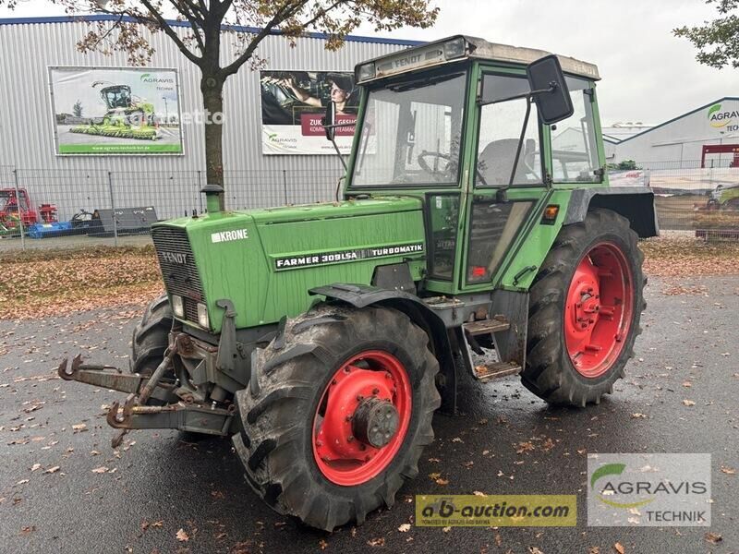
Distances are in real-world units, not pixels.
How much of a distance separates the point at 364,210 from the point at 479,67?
125cm

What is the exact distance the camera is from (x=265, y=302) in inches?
140

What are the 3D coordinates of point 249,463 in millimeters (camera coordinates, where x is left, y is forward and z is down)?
(585, 2805, 914)

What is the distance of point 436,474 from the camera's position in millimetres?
3639

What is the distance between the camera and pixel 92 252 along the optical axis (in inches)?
539

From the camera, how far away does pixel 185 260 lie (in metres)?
3.47

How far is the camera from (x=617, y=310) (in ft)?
16.5

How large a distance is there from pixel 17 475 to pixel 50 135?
18.6 m

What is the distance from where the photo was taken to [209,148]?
11.5 m

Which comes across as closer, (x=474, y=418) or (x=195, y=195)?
(x=474, y=418)

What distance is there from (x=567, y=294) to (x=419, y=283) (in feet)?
3.73

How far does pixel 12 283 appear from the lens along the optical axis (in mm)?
10445

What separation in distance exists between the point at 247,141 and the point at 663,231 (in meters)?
13.7

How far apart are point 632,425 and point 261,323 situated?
2845 mm

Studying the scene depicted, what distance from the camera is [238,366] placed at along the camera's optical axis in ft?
11.3

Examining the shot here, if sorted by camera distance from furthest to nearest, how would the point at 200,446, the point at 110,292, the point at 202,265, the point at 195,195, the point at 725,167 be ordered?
the point at 195,195 → the point at 725,167 → the point at 110,292 → the point at 200,446 → the point at 202,265

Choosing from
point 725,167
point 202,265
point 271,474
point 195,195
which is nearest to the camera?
point 271,474

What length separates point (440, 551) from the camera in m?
2.90

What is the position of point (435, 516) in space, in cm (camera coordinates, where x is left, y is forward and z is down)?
(-37, 320, 134)

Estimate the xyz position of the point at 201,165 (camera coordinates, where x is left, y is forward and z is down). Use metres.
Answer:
(5.86, 20.05, -3.89)

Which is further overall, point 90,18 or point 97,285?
point 90,18

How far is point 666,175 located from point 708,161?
189 cm

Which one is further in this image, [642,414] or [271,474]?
[642,414]
